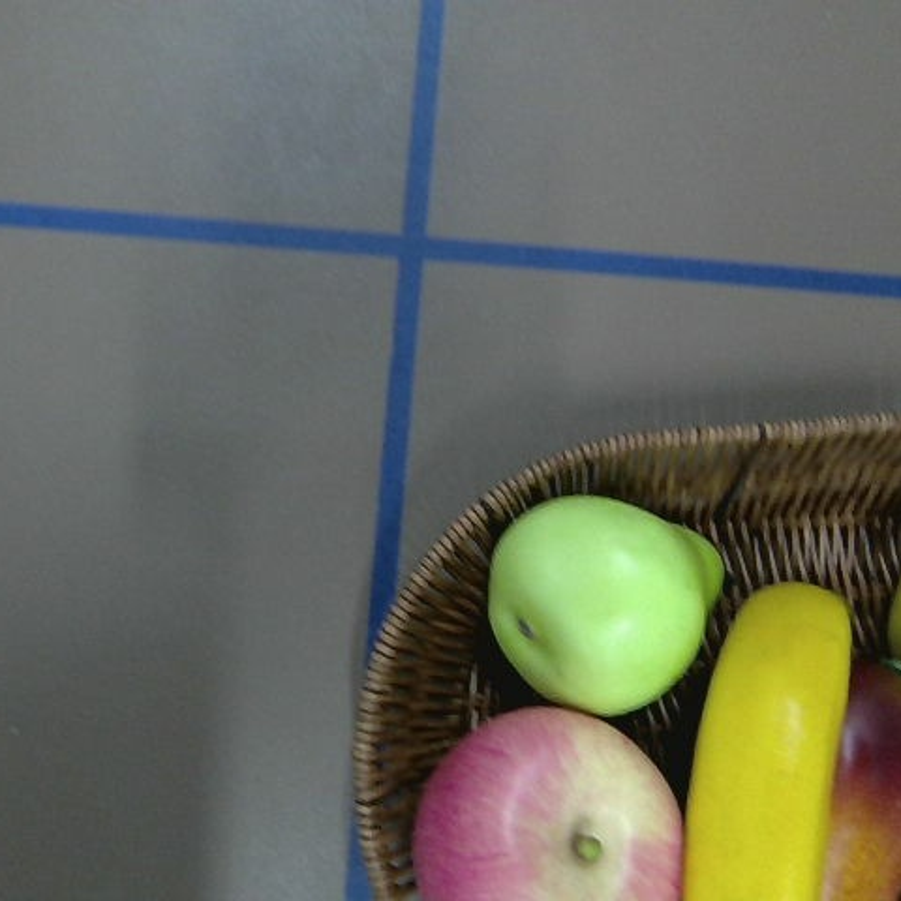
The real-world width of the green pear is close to 0.070 m.
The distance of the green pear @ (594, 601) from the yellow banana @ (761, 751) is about 0.065 m.
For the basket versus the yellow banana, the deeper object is the basket.
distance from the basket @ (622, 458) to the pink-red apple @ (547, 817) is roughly 0.124 m
